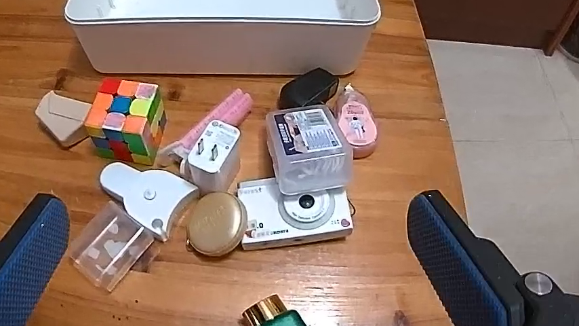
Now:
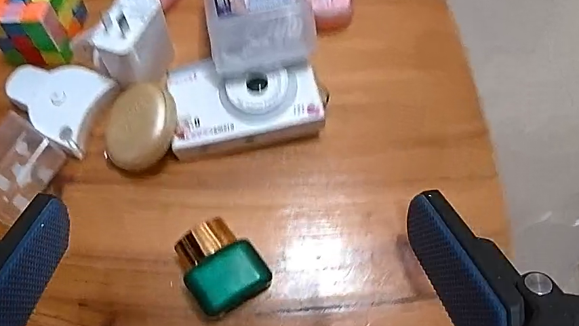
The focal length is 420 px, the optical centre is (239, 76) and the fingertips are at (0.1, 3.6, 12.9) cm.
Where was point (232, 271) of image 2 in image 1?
out of view
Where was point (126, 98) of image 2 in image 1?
[207, 202]
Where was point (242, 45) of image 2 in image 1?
[298, 173]
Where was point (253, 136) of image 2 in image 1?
[301, 237]
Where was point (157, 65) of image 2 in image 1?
[230, 177]
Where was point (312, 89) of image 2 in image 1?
[346, 208]
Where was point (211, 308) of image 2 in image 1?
out of view
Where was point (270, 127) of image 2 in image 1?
[313, 233]
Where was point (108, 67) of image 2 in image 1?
[193, 177]
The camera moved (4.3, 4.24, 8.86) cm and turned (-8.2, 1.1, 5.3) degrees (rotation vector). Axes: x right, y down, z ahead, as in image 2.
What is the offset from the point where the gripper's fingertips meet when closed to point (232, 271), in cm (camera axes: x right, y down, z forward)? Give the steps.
Same point in image 1: out of view, so can't triangulate
Depth: about 17.6 cm
Right of the camera: about -0.3 cm
Down from the camera: about 8.8 cm
Offset = (right, down, depth) - fingertips = (-0.3, 8.8, 17.6) - (0.1, 3.6, 12.9) = (-0.4, 5.2, 4.7) cm
Between the fingers? no
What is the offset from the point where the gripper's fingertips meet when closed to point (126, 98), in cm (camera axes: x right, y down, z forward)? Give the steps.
Same point in image 1: (207, 202)
Lens distortion: small
With the camera's turn undone = (207, 202) rotated by (8.2, -1.1, -5.3) degrees = (209, 142)
Parallax in x = 209 - 126 = 83 px
Pixels from centre = 209 - 239 = -30 px
Depth = (focal length * move right - pixels from centre * move ahead) / parallax = (420 * 4.3 - (-30) * 8.86) / 83 = (1806 - (-265.8)) / 83 = 2071.8 / 83 = 25.0 cm
Right of the camera = (x - centre x) * depth / focal length = (126 - 239) * 25.0 / 420 = -6.7 cm
Down from the camera = (y - centre y) * depth / focal length = (98 - 76) * 25.0 / 420 = 1.3 cm
Offset = (right, down, depth) - fingertips = (-6.7, 1.3, 25.0) - (0.1, 3.6, 12.9) = (-6.8, -2.3, 12.1) cm
Between the fingers? no
